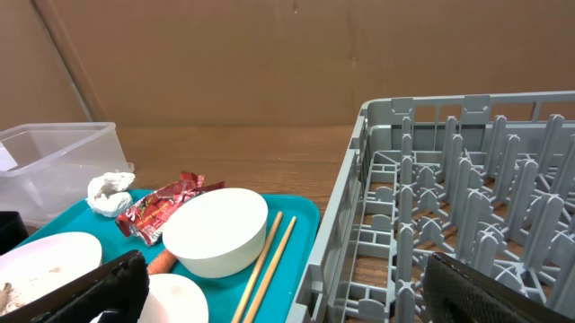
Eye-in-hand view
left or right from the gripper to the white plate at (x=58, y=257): left
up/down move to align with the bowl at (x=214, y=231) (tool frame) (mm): down by 139
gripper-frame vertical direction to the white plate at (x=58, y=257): down
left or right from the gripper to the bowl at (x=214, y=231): left
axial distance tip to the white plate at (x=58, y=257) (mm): 216
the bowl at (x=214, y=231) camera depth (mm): 329
